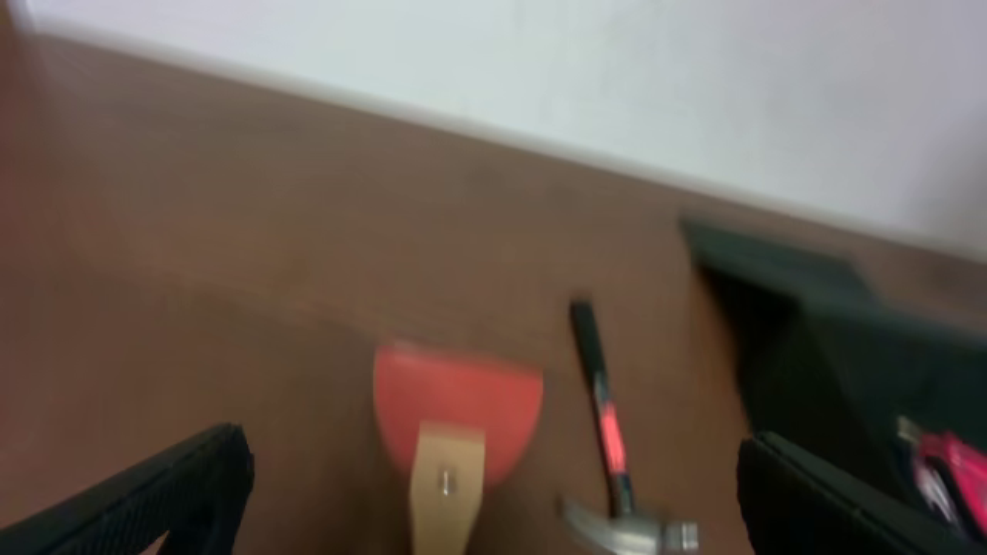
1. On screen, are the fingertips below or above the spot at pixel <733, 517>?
Above
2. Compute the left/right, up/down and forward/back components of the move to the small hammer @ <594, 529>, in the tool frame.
Right by 4.9 cm / down by 14.8 cm / forward by 9.6 cm
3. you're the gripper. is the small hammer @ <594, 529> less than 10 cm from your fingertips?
No
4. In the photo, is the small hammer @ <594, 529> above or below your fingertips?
Below
